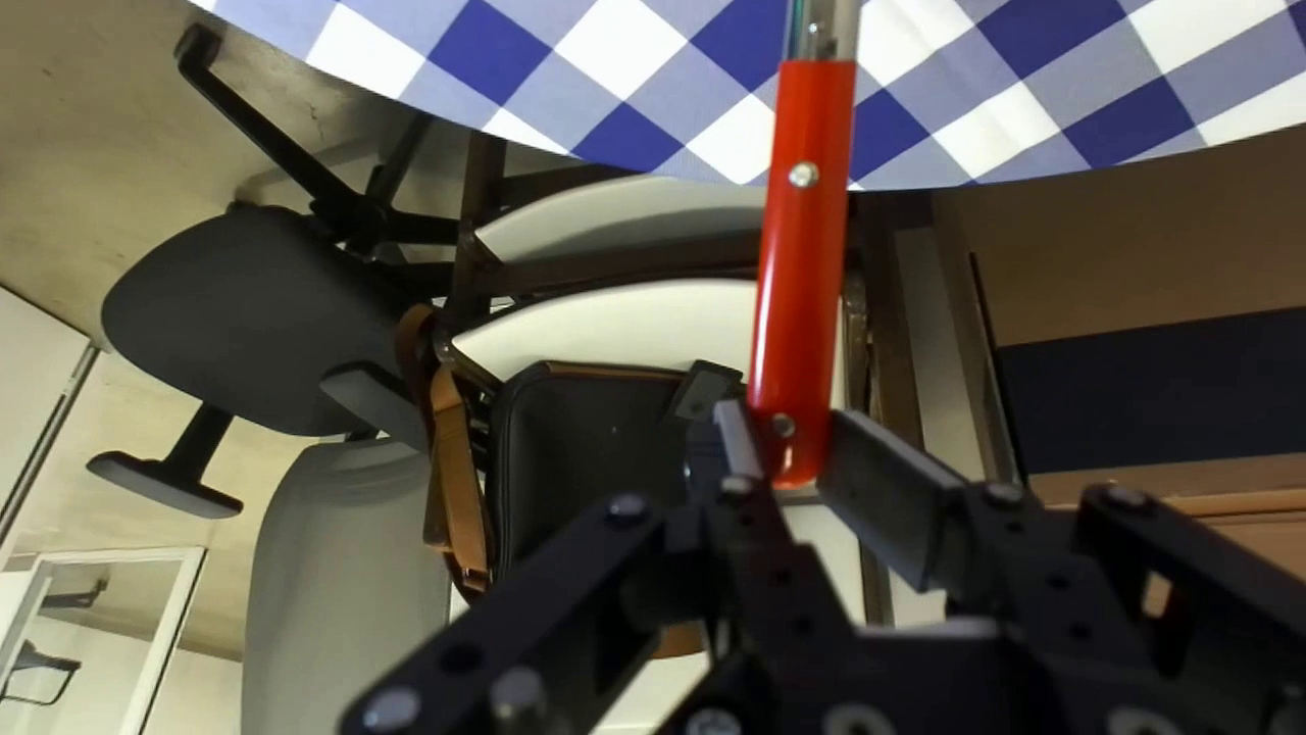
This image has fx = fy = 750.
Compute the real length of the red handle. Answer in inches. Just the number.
3.5
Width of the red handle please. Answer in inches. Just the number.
0.7
